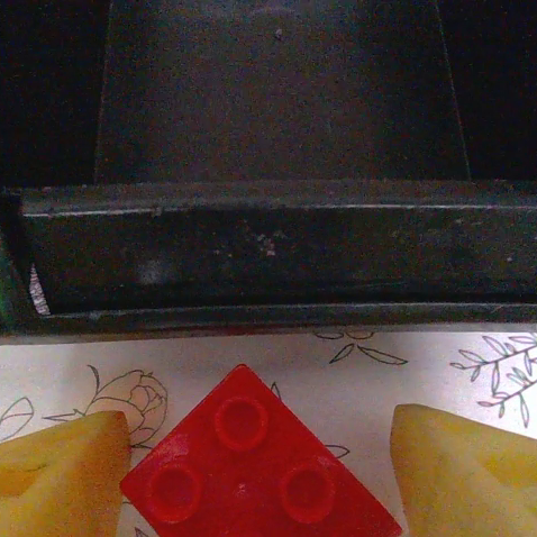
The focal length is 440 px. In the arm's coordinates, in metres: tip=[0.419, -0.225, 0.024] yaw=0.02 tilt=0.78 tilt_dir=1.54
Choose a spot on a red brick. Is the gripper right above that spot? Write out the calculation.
Red brick: pixel (246, 444)
Spot straight below the gripper: (260, 430)
Offset right in the picture ≈ -0.004 m
Offset up in the picture ≈ -0.002 m
Picture right, in the arm's axes = (cos(yaw), sin(yaw)) = (cos(0.02), sin(0.02)) = (1.000, 0.020)
Picture up, in the arm's axes = (-sin(yaw), cos(yaw)) = (-0.020, 1.000)
Move = offset right × picture right + offset up × picture up = -0.004 × (1.000, 0.020) + (-0.002) × (-0.020, 1.000) = (-0.004, -0.002) m
Goal = tip + move = (0.419, -0.225) + (-0.004, -0.002) = (0.415, -0.227) m
Distance to move = √((-0.004)² + (-0.002)²) = 0.004 m
Lined up (within 0.02 m)? 0.004 < 0.02, so yes
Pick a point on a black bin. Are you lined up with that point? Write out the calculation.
Black bin: pixel (282, 240)
Spot straight below the gripper: (260, 430)
Offset right in the picture ≈ 0.002 m
Offset up in the picture ≈ 0.028 m
Picture right, in the arm's axes = (cos(yaw), sin(yaw)) = (cos(0.02), sin(0.02)) = (1.000, 0.020)
Picture up, in the arm's axes = (-sin(yaw), cos(yaw)) = (-0.020, 1.000)
Move = offset right × picture right + offset up × picture up = 0.002 × (1.000, 0.020) + 0.028 × (-0.020, 1.000) = (0.001, 0.028) m
Goal = tip + move = (0.419, -0.225) + (0.001, 0.028) = (0.420, -0.197) m
Distance to move = √(0.001² + 0.028²) = 0.028 m
Lined up (within 0.02 m)? 0.028 ≥ 0.02, so no
